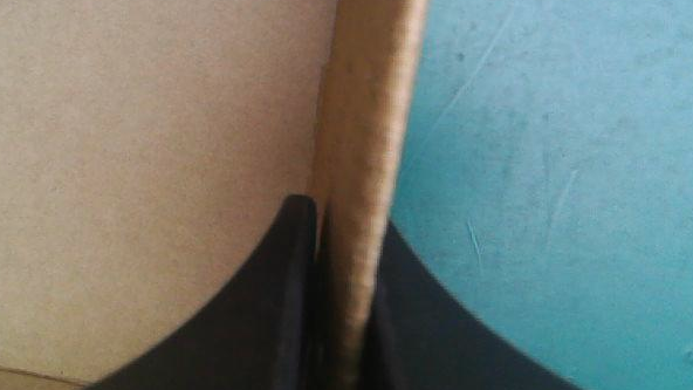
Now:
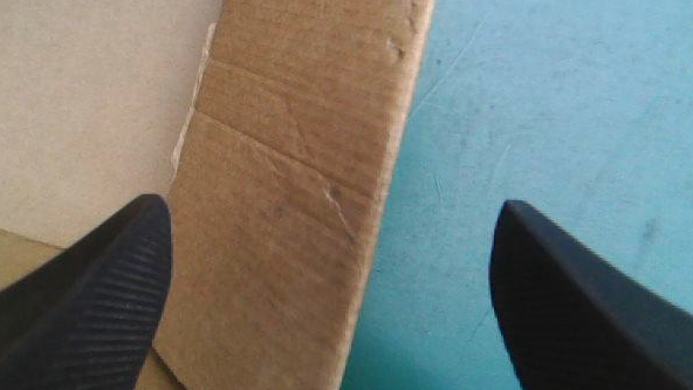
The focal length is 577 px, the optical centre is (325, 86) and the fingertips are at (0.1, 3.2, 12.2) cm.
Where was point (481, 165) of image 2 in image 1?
[535, 204]
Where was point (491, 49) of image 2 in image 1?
[539, 31]
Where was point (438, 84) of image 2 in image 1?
[462, 91]
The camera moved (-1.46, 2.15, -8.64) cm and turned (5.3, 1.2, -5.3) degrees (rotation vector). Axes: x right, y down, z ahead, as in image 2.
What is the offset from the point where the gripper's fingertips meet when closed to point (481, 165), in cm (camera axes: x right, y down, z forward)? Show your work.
Same point in image 1: (535, 204)
Lens distortion: small
Without the rotation = (535, 204) rotated by (-5.3, -1.2, 5.3) degrees = (512, 279)
Disparity in y = 279 - 165 = 114 px
Pixels from centre = 279 - 86 = 193 px
Depth = (focal length × move down - pixels from centre × move ahead) / disparity = (577 × 2.15 - 193 × (-8.64)) / 114 = (1240.55 - (-1667.52)) / 114 = 2908.07 / 114 = 25.5 cm
Right of the camera = (x - centre x) × depth / focal length = (481 - 325) × 25.5 / 577 = 6.9 cm
Down from the camera = (y - centre y) × depth / focal length = (165 - 86) × 25.5 / 577 = 3.5 cm
Offset = (right, down, depth) - fingertips = (6.9, 3.5, 25.5) - (0.1, 3.2, 12.2) = (6.8, 0.3, 13.3) cm
Between the fingers? no
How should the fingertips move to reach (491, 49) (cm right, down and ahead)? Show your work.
Same point in image 1: (539, 31)
Lens distortion: small
Without the rotation = (539, 31) rotated by (-5.3, -1.2, 5.3) degrees = (526, 104)
Disparity in y = 104 - 49 = 55 px
Pixels from centre = 104 - 86 = 18 px
Depth = (focal length × move down - pixels from centre × move ahead) / disparity = (577 × 2.15 - 18 × (-8.64)) / 55 = (1240.55 - (-155.52)) / 55 = 1396.07 / 55 = 25.4 cm
Right of the camera = (x - centre x) × depth / focal length = (491 - 325) × 25.4 / 577 = 7.3 cm
Down from the camera = (y - centre y) × depth / focal length = (49 - 86) × 25.4 / 577 = -1.6 cm
Offset = (right, down, depth) - fingertips = (7.3, -1.6, 25.4) - (0.1, 3.2, 12.2) = (7.2, -4.8, 13.2) cm
Between the fingers? no
